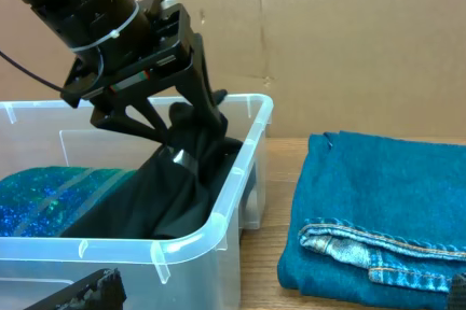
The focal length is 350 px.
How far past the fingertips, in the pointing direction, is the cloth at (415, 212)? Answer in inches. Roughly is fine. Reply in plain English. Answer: 9 in along the approach axis.
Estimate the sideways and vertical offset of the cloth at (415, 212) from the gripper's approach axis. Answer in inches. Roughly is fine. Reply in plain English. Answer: Go 5 in right and 5 in down.
